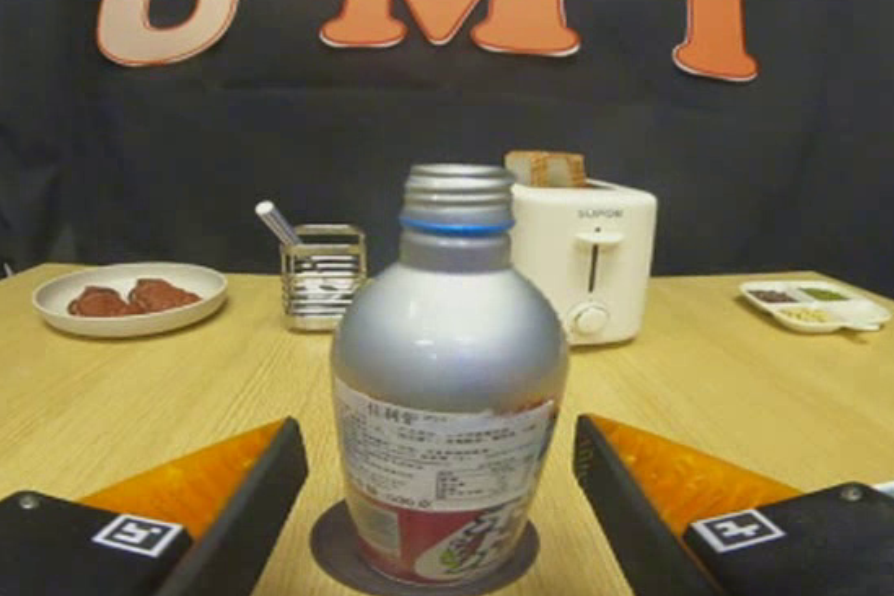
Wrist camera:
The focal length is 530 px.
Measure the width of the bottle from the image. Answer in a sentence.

I'd put it at 2.6 in.

